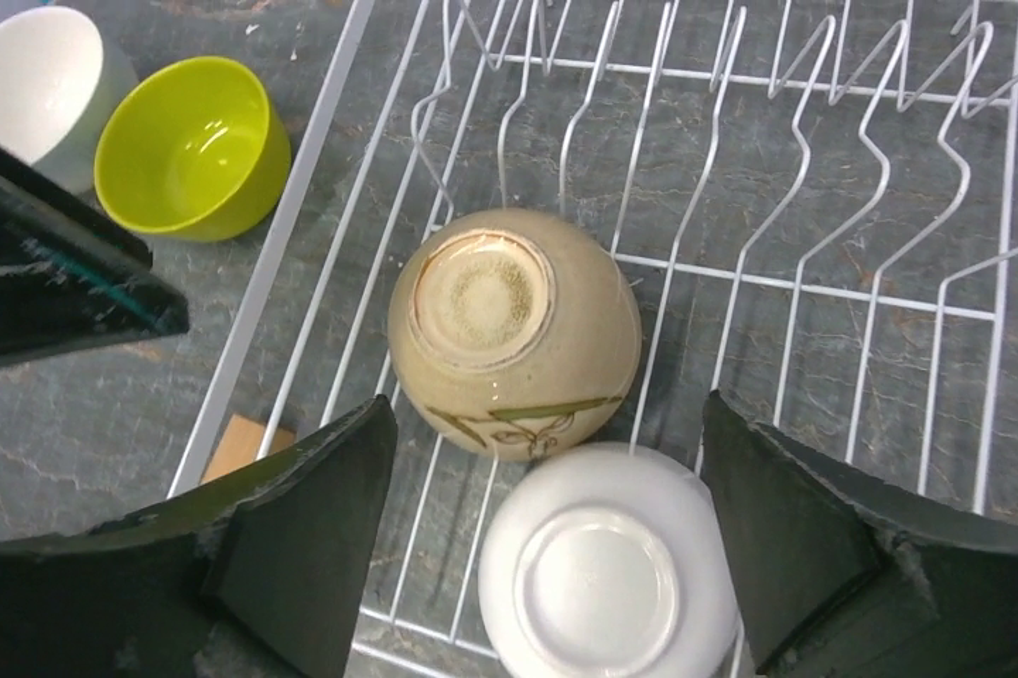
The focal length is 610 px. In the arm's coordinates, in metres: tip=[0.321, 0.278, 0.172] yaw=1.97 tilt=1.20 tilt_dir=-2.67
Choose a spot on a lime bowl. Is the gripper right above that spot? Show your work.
Lime bowl: at (185, 146)
Where the gripper would land: (596, 457)
Gap right in the image ≈ -0.264 m
Gap up in the image ≈ 0.207 m
Image right, in the arm's axes = (cos(yaw), sin(yaw)) = (cos(1.97), sin(1.97)) = (-0.389, 0.921)
Image up, in the arm's axes = (-sin(yaw), cos(yaw)) = (-0.921, -0.389)
Move = gap right * image right + gap up * image up = -0.264 * (-0.389, 0.921) + 0.207 * (-0.921, -0.389) = (-0.088, -0.324) m
Target = tip + move = (0.321, 0.278) + (-0.088, -0.324) = (0.233, -0.046) m
Distance to move = sqrt((-0.088)^2 + (-0.324)^2) = 0.336 m
Lined up (within 0.02 m)? 0.336 >= 0.02, so no
